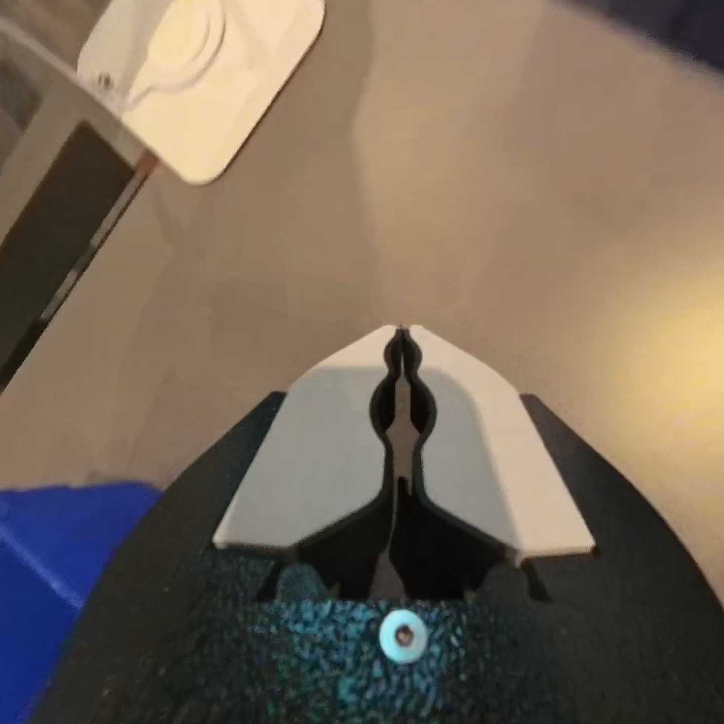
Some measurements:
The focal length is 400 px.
Input: Please estimate how far the bare grey table located at (464, 216) lies from the dark flat slab located at (41, 257). In centimeters, please. Roughly is fine. Reply in plain English.
Output: The vector from the bare grey table located at (464, 216) to the dark flat slab located at (41, 257) has a length of 39 cm.
Input: Please estimate how far the spot at (33, 404) lies from the spot at (422, 475). In centimeters, please. Roughly is fine. Reply in plain English.
Output: The vector from the spot at (33, 404) to the spot at (422, 475) has a length of 42 cm.
Input: Please estimate how far the spot at (68, 310) lies from the spot at (242, 439). In centimeters, please. Roughly is fine. Reply in plain English.
Output: The vector from the spot at (68, 310) to the spot at (242, 439) has a length of 37 cm.
